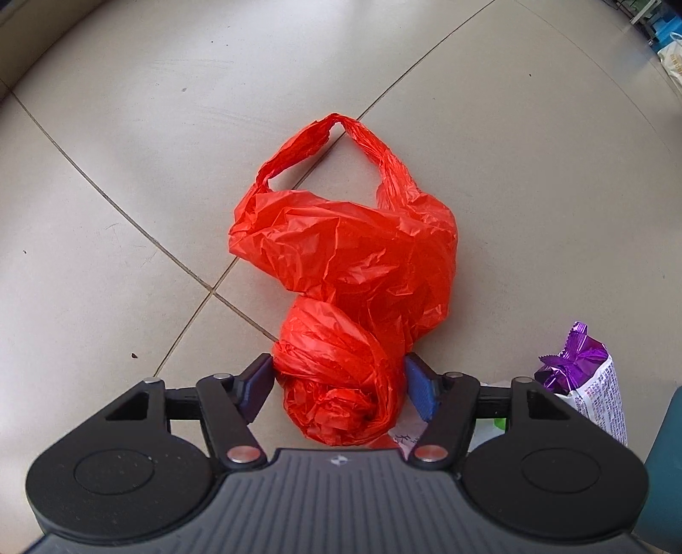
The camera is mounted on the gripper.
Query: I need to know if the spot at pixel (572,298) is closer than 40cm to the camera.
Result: Yes
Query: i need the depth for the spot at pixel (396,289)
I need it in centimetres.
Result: 14.4cm from the camera.
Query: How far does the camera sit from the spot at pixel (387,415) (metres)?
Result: Roughly 0.127m from the viewpoint.
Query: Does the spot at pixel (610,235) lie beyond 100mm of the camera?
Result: Yes
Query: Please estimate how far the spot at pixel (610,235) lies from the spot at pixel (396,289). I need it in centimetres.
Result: Straight line: 27.1cm.
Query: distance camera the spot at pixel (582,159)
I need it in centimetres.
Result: About 24.6cm from the camera.
